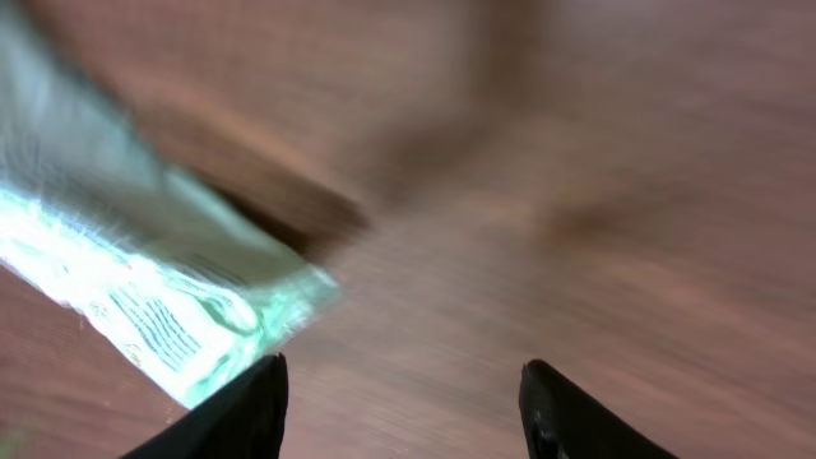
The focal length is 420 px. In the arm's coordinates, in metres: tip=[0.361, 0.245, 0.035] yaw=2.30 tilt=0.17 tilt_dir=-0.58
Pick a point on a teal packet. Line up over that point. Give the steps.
Teal packet: pixel (125, 240)
Where the gripper would land: (426, 278)
Gap right in the picture ≈ -0.105 m
Gap up in the picture ≈ 0.005 m
Picture right, in the arm's axes = (cos(yaw), sin(yaw)) = (cos(2.30), sin(2.30)) = (-0.666, 0.746)
Picture up, in the arm's axes = (-sin(yaw), cos(yaw)) = (-0.746, -0.666)
Move = gap right × picture right + gap up × picture up = -0.105 × (-0.666, 0.746) + 0.005 × (-0.746, -0.666) = (0.066, -0.082) m
Goal = tip + move = (0.361, 0.245) + (0.066, -0.082) = (0.427, 0.163) m
Distance to move = √(0.066² + (-0.082)²) = 0.105 m
Already lined up (within 0.02 m)? 0.105 ≥ 0.02, so no
